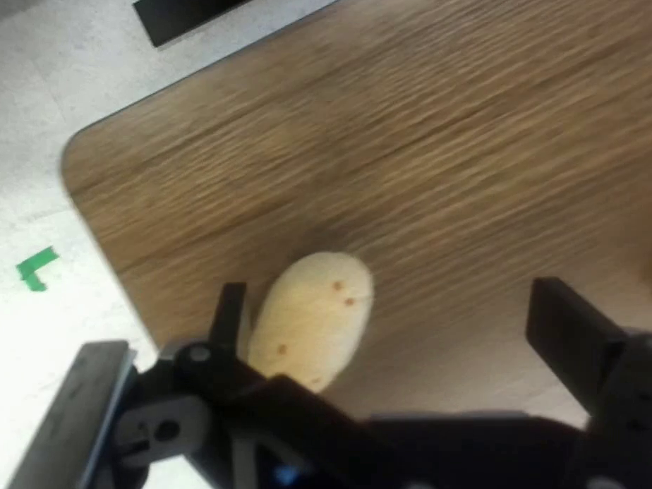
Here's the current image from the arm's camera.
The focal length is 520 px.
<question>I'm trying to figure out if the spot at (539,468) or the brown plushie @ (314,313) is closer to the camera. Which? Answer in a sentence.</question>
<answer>When the spot at (539,468) and the brown plushie @ (314,313) are compared by distance to the camera, the closer is the spot at (539,468).</answer>
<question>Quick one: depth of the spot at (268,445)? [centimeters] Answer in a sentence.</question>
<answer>The distance from the camera to the spot at (268,445) is 8.7 cm.</answer>
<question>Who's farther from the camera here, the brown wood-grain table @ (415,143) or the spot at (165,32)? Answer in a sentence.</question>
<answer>Of the brown wood-grain table @ (415,143) and the spot at (165,32), the one with the larger depth is the spot at (165,32).</answer>
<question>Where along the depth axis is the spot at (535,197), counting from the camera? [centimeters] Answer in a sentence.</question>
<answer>In camera coordinates, the spot at (535,197) has a depth of 22.1 cm.</answer>
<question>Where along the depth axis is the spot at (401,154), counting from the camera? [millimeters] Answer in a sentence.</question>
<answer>The estimated depth of the spot at (401,154) from the camera is 209 mm.</answer>
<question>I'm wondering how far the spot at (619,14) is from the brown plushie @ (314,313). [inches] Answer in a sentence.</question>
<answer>A string stretched from the brown plushie @ (314,313) to the spot at (619,14) would measure 6.7 in.</answer>
